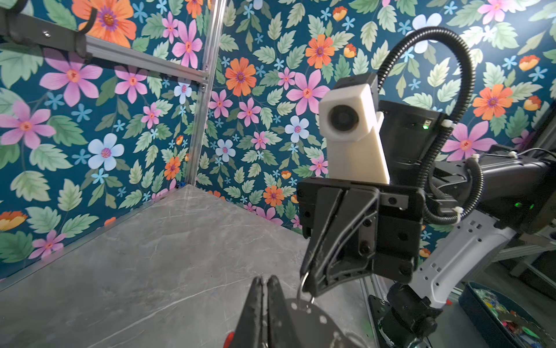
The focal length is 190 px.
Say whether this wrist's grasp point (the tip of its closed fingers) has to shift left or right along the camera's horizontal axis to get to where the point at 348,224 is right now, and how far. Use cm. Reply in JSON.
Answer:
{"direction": "right", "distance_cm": 5.7}

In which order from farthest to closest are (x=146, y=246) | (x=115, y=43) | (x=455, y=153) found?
(x=455, y=153), (x=146, y=246), (x=115, y=43)

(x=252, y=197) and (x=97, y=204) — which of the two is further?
(x=252, y=197)

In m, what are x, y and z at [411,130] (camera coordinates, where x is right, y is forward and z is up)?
(0.147, 0.195, 0.043)

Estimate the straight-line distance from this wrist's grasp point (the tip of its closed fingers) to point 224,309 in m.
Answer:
0.398

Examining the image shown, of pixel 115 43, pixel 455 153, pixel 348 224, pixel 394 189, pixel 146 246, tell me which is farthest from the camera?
pixel 455 153

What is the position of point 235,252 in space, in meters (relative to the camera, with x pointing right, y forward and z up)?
(-0.089, 0.566, -0.206)

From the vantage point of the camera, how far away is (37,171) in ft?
1.176

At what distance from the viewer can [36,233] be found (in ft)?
1.267

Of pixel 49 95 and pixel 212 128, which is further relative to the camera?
pixel 212 128

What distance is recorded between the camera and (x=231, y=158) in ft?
2.632

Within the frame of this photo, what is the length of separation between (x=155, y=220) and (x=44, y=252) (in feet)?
0.727

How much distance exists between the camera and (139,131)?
0.542 metres

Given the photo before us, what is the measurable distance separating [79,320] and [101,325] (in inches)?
1.44

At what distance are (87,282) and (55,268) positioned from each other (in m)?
0.073

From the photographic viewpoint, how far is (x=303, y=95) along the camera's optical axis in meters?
0.667

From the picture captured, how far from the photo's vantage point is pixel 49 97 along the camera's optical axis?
1.124ft

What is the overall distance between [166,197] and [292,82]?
1.887ft

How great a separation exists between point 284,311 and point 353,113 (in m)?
0.120

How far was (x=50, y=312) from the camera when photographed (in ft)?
1.065

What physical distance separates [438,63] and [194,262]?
0.843m

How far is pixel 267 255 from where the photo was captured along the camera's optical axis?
59.4 centimetres

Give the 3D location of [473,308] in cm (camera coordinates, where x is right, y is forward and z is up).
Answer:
(63.6, 59.7, -38.0)

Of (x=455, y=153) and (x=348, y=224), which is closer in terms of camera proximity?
(x=348, y=224)

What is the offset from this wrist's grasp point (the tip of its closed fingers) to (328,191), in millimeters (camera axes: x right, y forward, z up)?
(54, 73, 38)

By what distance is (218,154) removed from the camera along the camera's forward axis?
81.1cm

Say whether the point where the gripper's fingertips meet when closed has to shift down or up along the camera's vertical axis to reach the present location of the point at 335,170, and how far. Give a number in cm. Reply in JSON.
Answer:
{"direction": "up", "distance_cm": 5.6}
